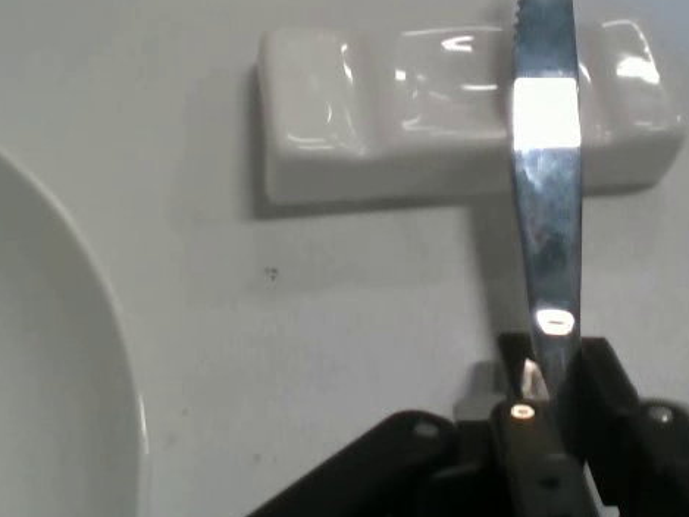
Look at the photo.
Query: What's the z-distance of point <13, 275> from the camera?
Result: 7.3 inches
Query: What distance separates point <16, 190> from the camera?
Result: 7.2 inches
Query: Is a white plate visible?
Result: Yes
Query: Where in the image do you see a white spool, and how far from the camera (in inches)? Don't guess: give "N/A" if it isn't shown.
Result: N/A
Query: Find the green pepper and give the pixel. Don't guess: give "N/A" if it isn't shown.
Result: N/A
